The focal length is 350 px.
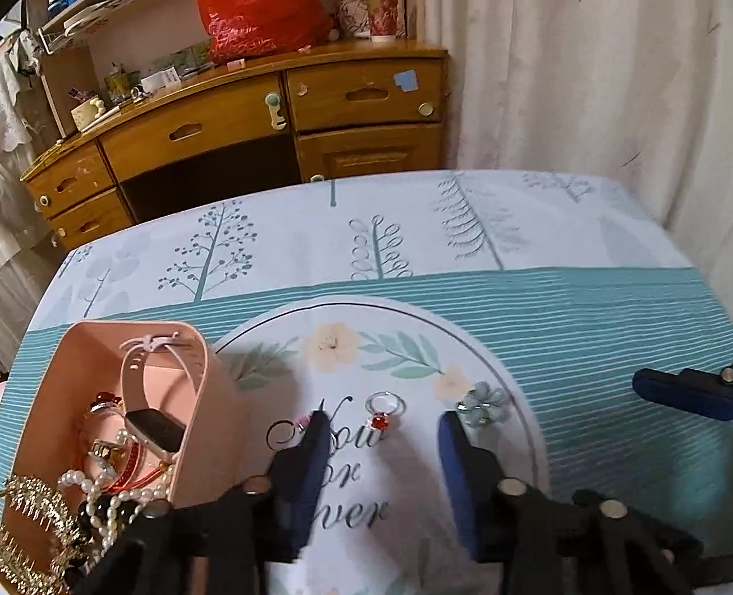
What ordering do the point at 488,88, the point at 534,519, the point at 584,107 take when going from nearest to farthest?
the point at 534,519, the point at 584,107, the point at 488,88

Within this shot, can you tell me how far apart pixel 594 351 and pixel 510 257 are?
0.087 metres

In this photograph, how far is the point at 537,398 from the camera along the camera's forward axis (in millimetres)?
155

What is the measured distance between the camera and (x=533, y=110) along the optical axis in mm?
390

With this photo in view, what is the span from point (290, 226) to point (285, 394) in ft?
0.476

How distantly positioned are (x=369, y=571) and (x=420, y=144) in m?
0.812

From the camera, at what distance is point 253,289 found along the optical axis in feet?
0.730

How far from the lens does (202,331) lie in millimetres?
203

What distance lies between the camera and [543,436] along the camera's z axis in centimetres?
14.1

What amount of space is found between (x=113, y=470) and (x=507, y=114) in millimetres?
579

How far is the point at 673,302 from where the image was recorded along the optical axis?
0.188 metres

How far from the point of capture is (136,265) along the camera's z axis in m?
0.263

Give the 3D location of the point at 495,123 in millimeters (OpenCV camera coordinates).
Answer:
(221, -314, 526)

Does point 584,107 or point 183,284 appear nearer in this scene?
point 183,284

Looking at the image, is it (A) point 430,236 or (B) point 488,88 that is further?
(B) point 488,88

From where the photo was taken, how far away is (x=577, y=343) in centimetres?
17.4

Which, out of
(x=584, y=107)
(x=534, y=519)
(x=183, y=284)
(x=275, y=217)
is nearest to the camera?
(x=534, y=519)

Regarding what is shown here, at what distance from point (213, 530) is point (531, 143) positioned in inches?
21.16

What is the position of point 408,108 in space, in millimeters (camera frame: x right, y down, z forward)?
(89, -426, 687)

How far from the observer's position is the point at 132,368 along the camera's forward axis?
153mm

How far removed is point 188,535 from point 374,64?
30.59 inches

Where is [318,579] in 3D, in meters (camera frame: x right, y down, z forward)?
(-0.022, 0.116, 0.107)

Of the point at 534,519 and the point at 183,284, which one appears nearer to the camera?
the point at 534,519
